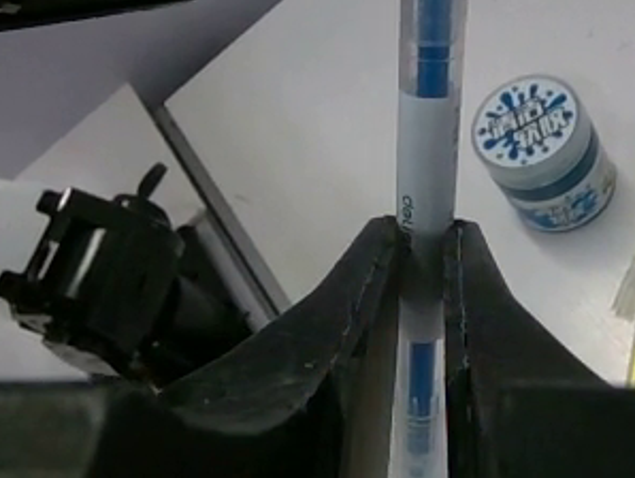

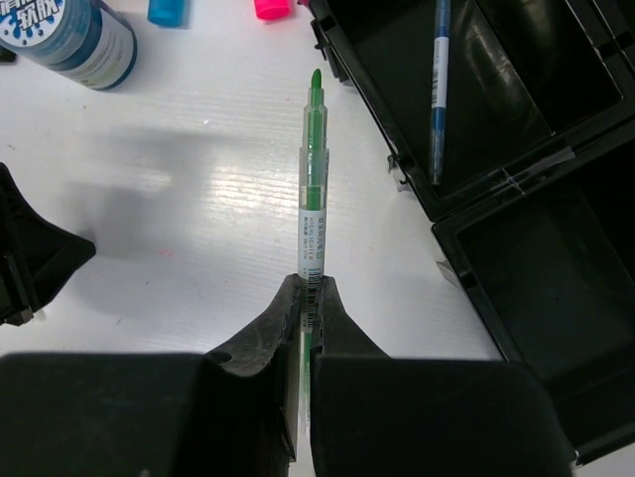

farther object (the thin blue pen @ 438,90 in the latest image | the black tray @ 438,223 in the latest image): thin blue pen
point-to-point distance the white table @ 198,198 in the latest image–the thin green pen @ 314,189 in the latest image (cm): 20.0
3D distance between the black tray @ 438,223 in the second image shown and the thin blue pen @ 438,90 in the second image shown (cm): 11.4
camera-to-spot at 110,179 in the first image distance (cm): 70.1
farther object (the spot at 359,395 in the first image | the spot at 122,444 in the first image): spot at 359,395 in the first image
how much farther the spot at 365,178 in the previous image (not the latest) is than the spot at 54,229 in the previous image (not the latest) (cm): 11.5
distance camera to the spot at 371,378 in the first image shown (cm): 8.2
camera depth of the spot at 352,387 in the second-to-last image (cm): 8.3
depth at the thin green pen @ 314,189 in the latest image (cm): 13.2
